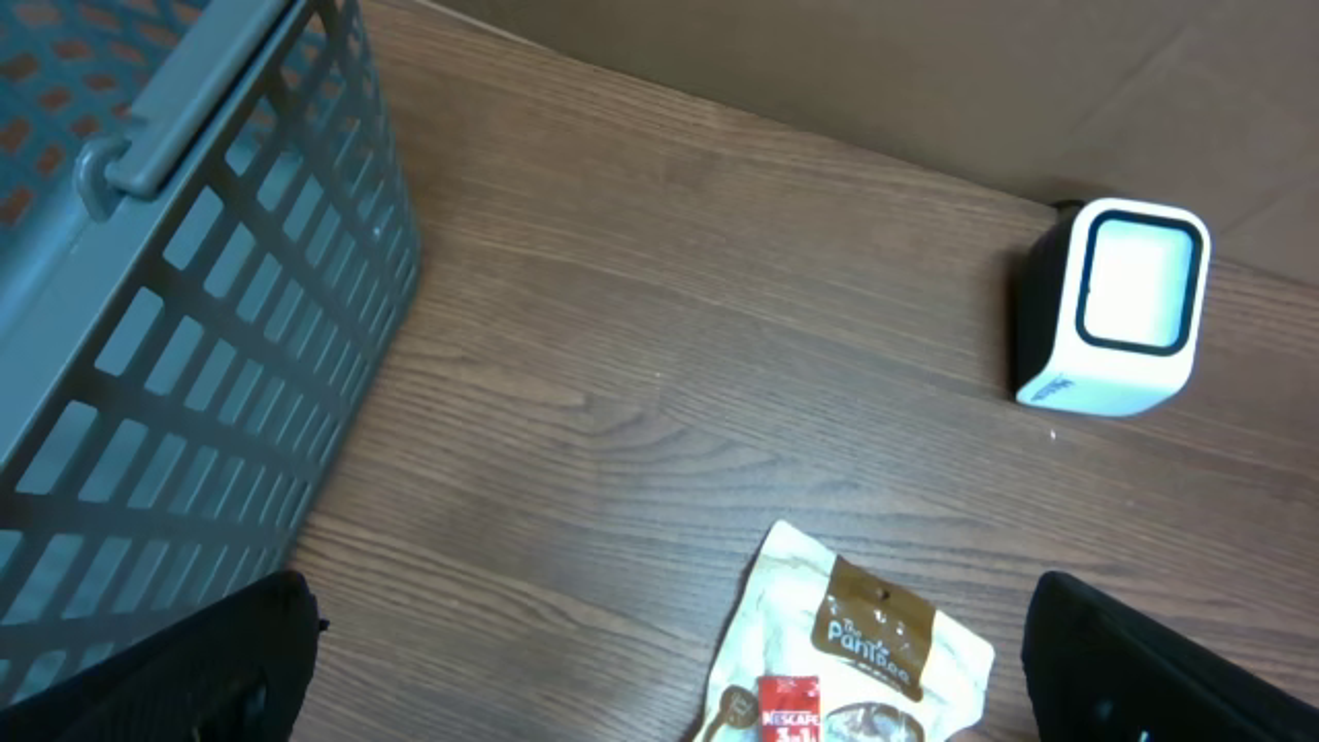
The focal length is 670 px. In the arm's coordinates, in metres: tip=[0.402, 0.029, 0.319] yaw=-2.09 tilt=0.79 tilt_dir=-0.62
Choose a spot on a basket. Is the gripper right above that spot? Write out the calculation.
Basket: at (209, 227)
Going straight down, the gripper lands at: (604, 602)
Gap right in the picture ≈ -0.134 m
Gap up in the picture ≈ 0.112 m
Picture right, in the arm's axes = (cos(yaw), sin(yaw)) = (cos(-2.09), sin(-2.09)) = (-0.496, -0.868)
Picture up, in the arm's axes = (-sin(yaw), cos(yaw)) = (0.868, -0.496)
Move = gap right · picture right + gap up · picture up = -0.134 · (-0.496, -0.868) + 0.112 · (0.868, -0.496) = (0.164, 0.061) m
New position = tip + move = (0.402, 0.029) + (0.164, 0.061) = (0.566, 0.090) m
Distance to move = √(0.164² + 0.061²) = 0.175 m
Lined up (within 0.02 m)? 0.175 ≥ 0.02, so no
